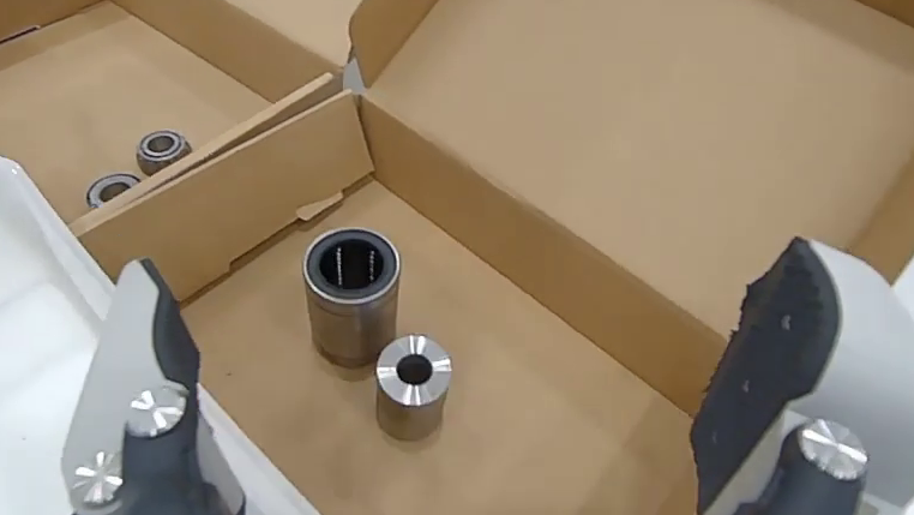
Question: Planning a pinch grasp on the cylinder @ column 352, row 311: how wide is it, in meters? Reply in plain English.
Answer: The breadth of the cylinder @ column 352, row 311 is about 0.05 meters.

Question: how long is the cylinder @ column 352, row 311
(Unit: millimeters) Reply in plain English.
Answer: At full length, the cylinder @ column 352, row 311 measures close to 81 millimeters.

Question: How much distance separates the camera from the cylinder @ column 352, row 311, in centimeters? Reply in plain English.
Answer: The z-distance from the camera to the cylinder @ column 352, row 311 is 29 centimeters.

